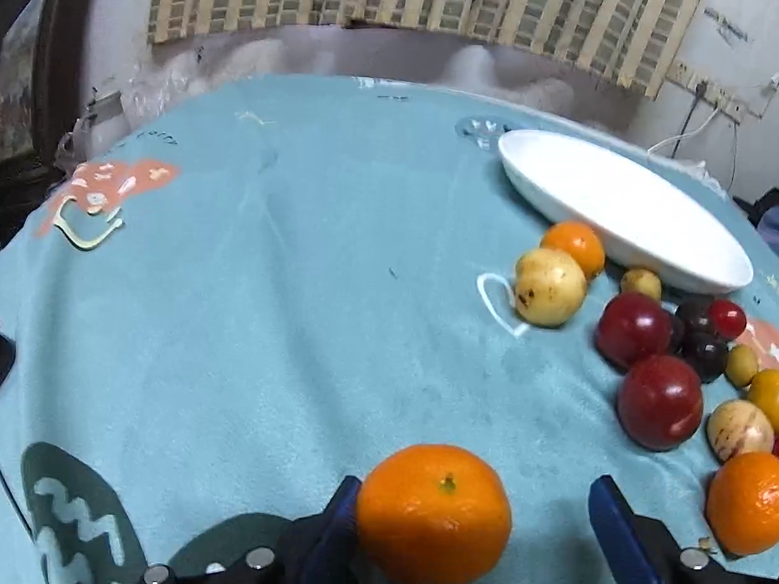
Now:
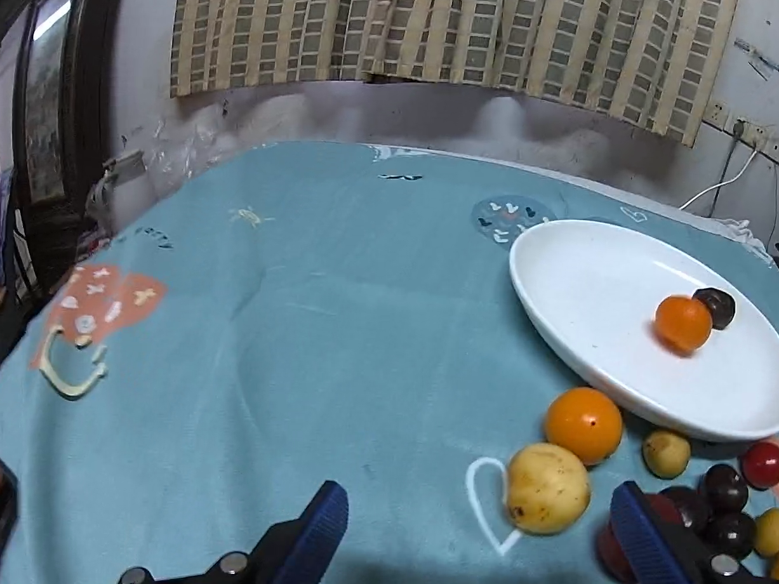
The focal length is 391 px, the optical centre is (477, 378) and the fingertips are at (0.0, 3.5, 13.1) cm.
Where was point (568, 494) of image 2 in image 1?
[570, 278]
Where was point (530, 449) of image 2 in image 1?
[533, 251]
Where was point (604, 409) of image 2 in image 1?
[590, 235]
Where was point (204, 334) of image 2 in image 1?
[223, 195]
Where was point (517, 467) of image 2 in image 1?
[524, 260]
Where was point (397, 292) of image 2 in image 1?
[400, 168]
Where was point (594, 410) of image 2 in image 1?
[583, 236]
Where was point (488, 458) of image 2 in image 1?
[493, 274]
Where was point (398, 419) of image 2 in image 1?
[414, 244]
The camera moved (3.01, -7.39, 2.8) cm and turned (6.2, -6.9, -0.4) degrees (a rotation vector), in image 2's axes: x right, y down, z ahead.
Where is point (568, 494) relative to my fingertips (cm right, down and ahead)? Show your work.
In image 1: (570, 278)
Lens distortion: small
With the camera's turn undone = (570, 278) rotated by (-6.2, 6.9, 0.4) degrees = (619, 320)
Parallax in y = 320 − 494 = -174 px
Pixels from centre = 320 − 378 = -58 px
Depth = (focal length × move down − pixels from centre × move ahead) ÷ parallax = (391 × (-7.39) − (-58) × 2.8) ÷ (-174) = (-2889.49 − (-162.4)) ÷ (-174) = -2727.09 ÷ (-174) = 15.7 cm
Right of the camera ≈ 3.8 cm
Down from the camera ≈ 4.9 cm
Offset = (right, down, depth) − fingertips = (3.8, 4.9, 15.7) − (0.0, 3.5, 13.1) = (3.8, 1.4, 2.6) cm
Between the fingers? no
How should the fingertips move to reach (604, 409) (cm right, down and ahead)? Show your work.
In image 1: (590, 235)
Lens distortion: too large to triangulate
Estimated depth ≈ 17.9 cm
Right of the camera ≈ 6.0 cm
Down from the camera ≈ 1.4 cm
Offset = (right, down, depth) − fingertips = (6.0, 1.4, 17.9) − (0.0, 3.5, 13.1) = (6.0, -2.1, 4.8) cm
Between the fingers? no
